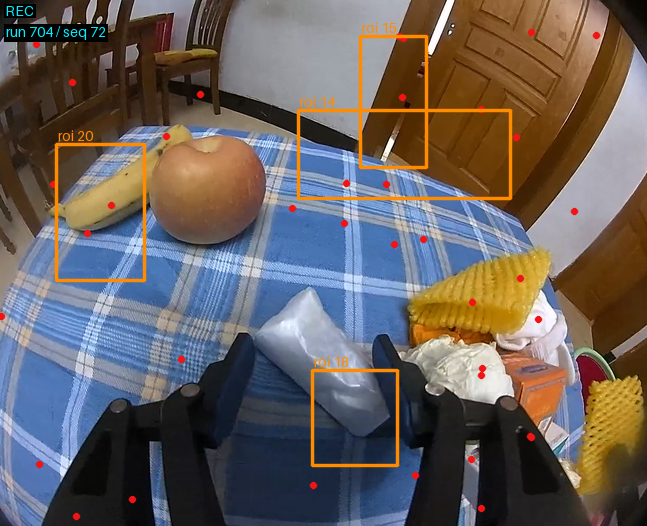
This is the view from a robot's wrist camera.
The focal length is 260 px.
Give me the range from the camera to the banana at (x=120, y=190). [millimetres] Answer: 132 mm
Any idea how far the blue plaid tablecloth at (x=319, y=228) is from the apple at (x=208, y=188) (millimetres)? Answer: 91 mm
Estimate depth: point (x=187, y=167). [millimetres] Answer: 114 mm
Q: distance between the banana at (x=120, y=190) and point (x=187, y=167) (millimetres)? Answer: 70 mm
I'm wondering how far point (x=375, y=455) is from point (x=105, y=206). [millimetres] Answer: 223 mm
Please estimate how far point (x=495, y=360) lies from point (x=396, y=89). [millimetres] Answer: 1253 mm
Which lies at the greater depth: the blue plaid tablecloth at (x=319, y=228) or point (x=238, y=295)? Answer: the blue plaid tablecloth at (x=319, y=228)
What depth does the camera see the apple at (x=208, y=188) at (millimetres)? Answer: 119 mm
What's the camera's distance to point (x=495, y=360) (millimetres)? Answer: 83 mm
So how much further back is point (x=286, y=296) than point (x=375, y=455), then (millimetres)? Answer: 45 mm
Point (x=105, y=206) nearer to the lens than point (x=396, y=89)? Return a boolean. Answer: true
